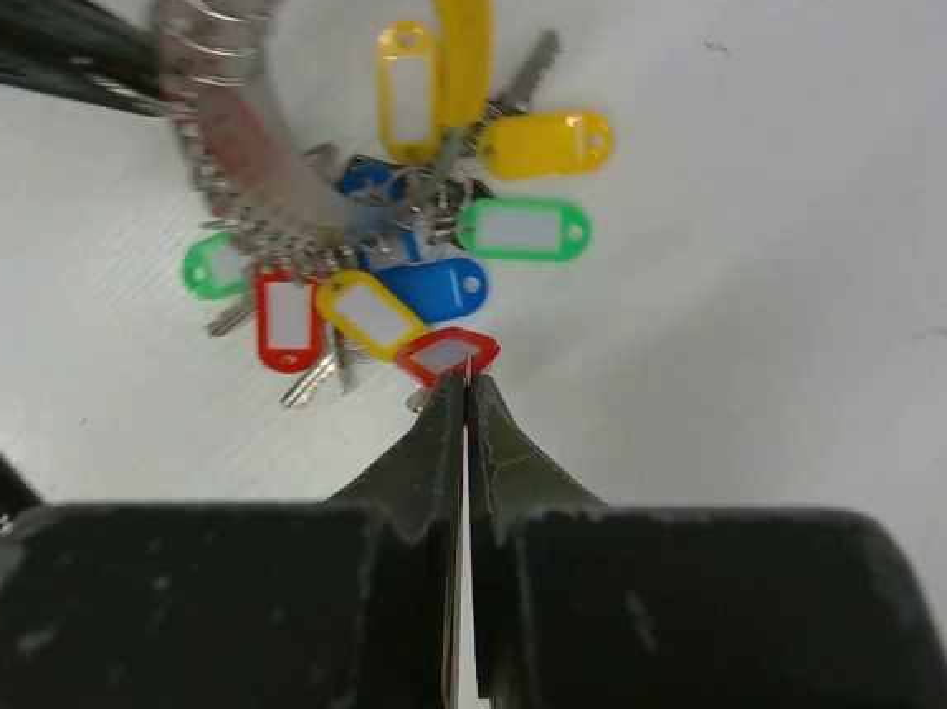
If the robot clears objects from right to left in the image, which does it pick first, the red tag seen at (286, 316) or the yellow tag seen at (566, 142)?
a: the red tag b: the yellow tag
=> b
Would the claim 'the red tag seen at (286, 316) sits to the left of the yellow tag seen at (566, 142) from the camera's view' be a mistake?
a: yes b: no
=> b
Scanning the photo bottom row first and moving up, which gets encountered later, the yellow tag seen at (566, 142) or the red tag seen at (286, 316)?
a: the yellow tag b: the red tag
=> a
